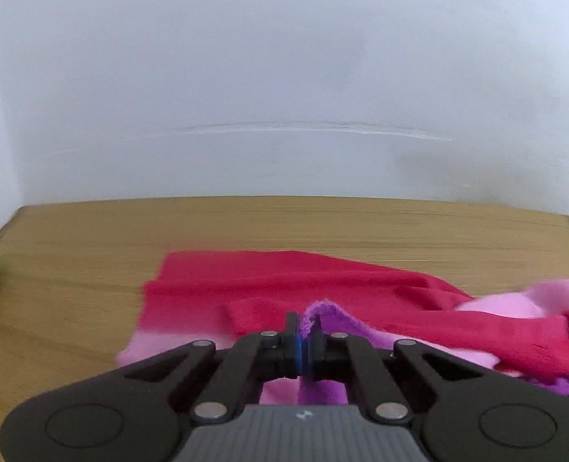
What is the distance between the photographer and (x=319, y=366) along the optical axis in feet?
0.32

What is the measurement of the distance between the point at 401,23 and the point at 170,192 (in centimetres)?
63.8

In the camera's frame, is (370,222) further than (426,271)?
Yes

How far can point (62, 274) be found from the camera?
479 millimetres

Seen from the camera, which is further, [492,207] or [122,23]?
[492,207]

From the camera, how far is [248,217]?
631 millimetres

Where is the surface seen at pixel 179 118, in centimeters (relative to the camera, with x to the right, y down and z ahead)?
(-23.0, -24.6, 62.1)

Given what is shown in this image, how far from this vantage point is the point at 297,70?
1.835ft

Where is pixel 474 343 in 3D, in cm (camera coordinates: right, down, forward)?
(22.5, 13.3, 30.4)

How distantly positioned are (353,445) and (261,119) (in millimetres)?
636

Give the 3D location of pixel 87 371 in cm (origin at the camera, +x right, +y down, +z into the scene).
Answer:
(-25.9, 17.7, 31.4)

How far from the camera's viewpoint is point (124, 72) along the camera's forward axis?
55.9cm

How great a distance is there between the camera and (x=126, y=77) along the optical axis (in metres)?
0.57

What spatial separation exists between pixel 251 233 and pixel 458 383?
528 millimetres

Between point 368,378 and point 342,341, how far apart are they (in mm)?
30

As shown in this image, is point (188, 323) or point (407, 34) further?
point (407, 34)

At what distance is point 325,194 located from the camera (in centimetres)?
70.5

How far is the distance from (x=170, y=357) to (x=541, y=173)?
3.074 ft

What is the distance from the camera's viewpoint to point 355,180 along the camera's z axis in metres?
0.68

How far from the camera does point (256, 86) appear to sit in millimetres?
580

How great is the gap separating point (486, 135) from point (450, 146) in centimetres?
10.6
